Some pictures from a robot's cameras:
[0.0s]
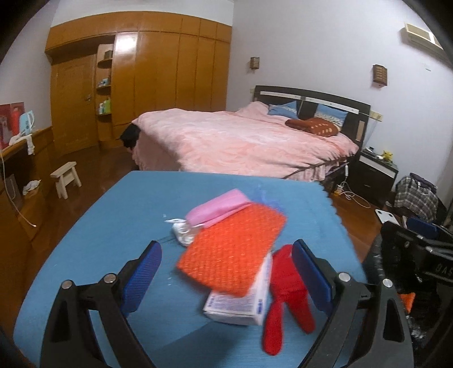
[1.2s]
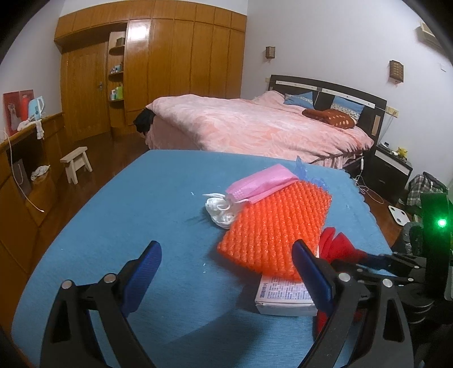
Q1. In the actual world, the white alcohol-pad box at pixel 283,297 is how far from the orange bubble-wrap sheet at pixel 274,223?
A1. 75 mm

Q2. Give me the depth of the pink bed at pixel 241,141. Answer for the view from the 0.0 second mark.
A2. 728 mm

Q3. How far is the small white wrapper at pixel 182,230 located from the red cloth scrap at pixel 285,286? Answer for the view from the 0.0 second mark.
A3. 169 mm

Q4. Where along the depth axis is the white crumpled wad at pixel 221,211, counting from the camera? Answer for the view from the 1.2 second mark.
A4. 226 mm

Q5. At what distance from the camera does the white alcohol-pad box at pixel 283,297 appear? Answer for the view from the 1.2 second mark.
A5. 126 mm

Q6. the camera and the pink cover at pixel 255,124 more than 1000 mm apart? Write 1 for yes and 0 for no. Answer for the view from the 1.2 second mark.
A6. 0

